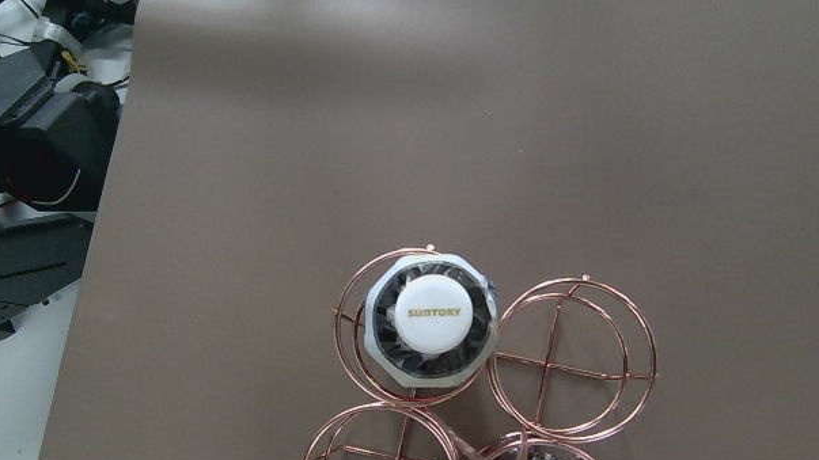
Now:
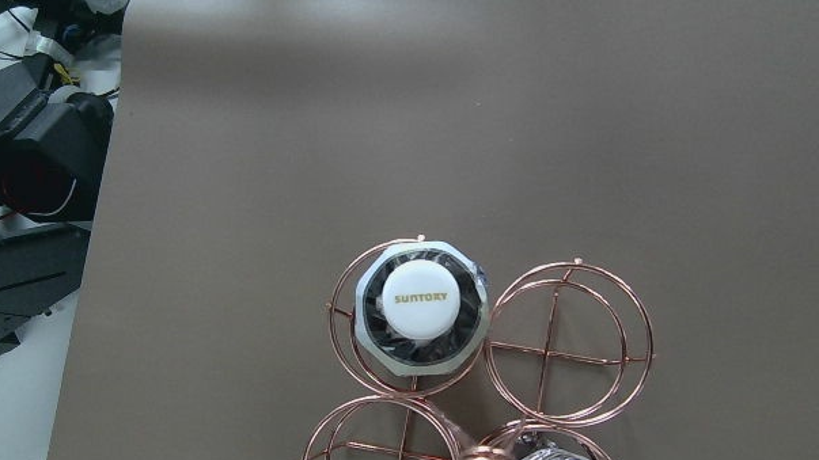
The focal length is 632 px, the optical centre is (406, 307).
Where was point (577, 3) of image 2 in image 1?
[592, 16]
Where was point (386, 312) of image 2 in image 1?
[397, 325]
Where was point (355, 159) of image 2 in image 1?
[363, 162]
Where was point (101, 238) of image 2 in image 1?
[104, 232]
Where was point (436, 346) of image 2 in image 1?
[444, 359]
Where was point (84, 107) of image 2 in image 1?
[92, 97]
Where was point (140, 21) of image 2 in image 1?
[153, 12]
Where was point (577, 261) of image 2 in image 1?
[585, 277]
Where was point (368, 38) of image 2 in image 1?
[381, 41]
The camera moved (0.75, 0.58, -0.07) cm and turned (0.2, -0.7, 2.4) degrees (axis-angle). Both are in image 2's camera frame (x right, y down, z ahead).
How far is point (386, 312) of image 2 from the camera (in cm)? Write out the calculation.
Same point in image 1: (397, 325)
Lens distortion: small
Corrected for the turn = (397, 325) rotated by (-0.2, 0.7, -2.4) degrees = (406, 327)
Disparity in x = 406 − 386 = 20 px
Pixels from centre = 406 − 406 = 0 px
Depth = (focal length × move right − pixels from centre × move ahead) / disparity = (632 × 0.75 − 0 × (-0.07)) / 20 = (474 − 0) / 20 = 474 / 20 = 23.7 cm
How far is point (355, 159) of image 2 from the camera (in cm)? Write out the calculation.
Same point in image 1: (363, 162)
Lens distortion: small
Corrected for the turn = (363, 162) rotated by (-0.2, 0.7, -2.4) degrees = (365, 166)
Disparity in x = 365 − 355 = 10 px
Pixels from centre = 365 − 406 = -41 px
Depth = (focal length × move right − pixels from centre × move ahead) / disparity = (632 × 0.75 − (-41) × (-0.07)) / 10 = (474 − 2.87) / 10 = 471.13 / 10 = 47.1 cm
